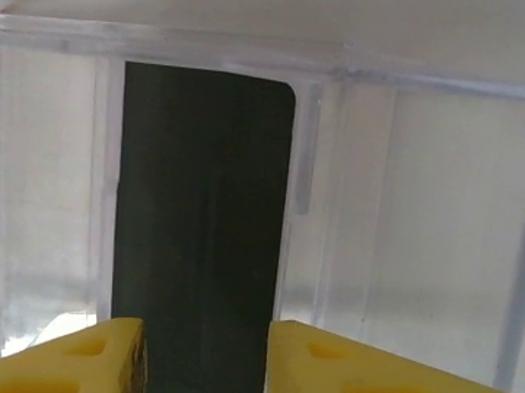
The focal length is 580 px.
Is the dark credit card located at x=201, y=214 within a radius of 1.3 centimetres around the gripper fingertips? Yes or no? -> No.
